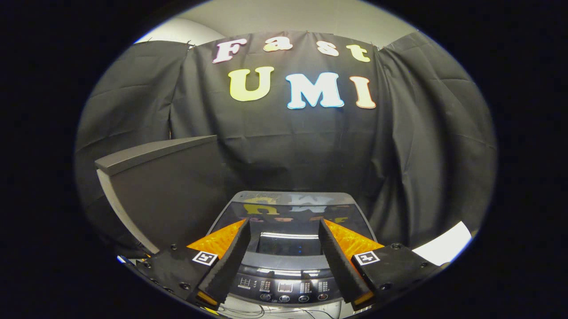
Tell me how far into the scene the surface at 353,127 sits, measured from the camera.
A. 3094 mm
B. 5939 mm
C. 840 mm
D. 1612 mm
C
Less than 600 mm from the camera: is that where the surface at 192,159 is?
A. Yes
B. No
A
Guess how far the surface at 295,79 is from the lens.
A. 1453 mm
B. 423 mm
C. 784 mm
C
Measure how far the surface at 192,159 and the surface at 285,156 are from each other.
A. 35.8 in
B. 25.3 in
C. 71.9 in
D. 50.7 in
B
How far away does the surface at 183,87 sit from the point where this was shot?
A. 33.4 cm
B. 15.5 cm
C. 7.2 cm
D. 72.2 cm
D
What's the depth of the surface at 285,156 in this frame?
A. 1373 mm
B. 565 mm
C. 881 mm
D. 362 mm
C
